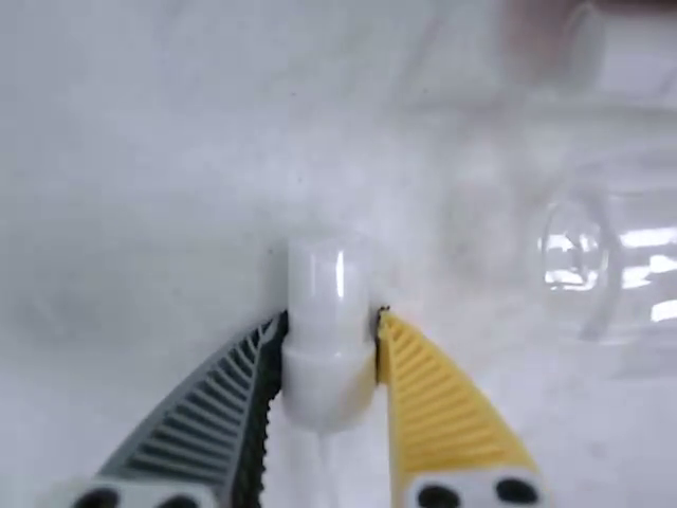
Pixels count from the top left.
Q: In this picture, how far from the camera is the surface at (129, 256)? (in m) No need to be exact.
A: 0.13 metres
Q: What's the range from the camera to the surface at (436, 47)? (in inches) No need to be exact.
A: 4 inches
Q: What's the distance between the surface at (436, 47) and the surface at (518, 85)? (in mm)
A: 22 millimetres
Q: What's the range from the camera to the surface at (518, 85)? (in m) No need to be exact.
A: 0.11 metres
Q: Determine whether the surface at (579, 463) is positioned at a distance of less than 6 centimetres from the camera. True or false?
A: false
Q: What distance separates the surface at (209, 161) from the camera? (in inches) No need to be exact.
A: 5 inches
